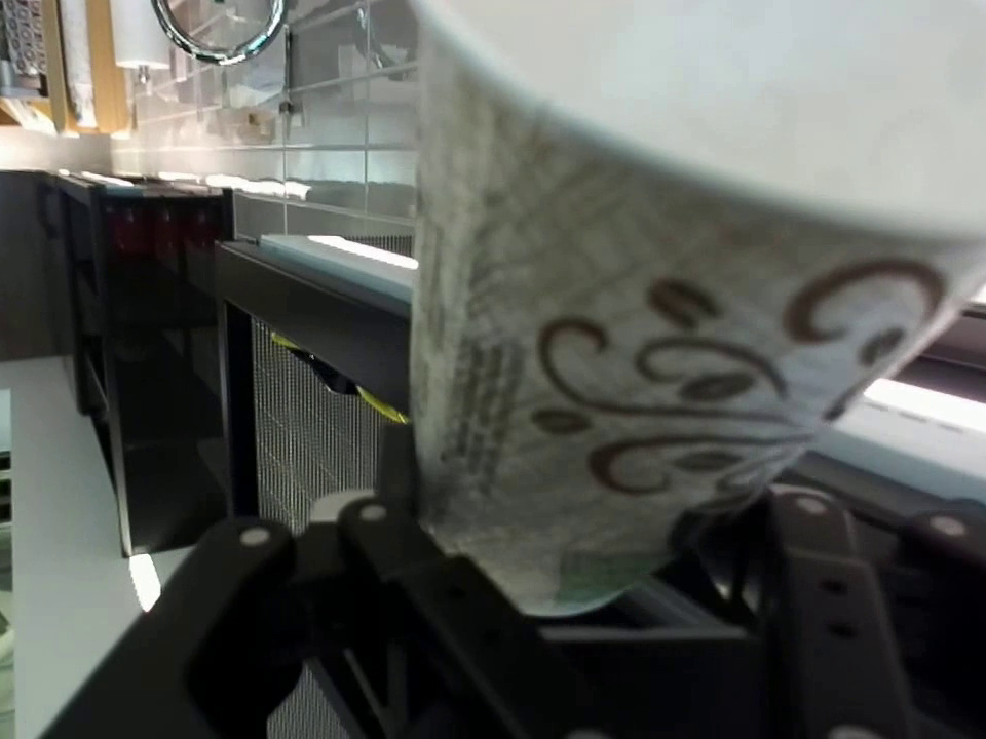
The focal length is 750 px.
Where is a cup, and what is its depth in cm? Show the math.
Location: (630, 349)
Endpoints: (413, 307), (961, 307)
Size in the image = 961 − 413 = 548 px
Actual size ≈ 6.5 cm
Distance from the camera = focal length × actual size ÷ size in the image = 750 × 6.5 ÷ 548 = 8.9 cm
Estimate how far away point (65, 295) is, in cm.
283.6
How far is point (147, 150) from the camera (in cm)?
235.9
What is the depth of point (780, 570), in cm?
9.8
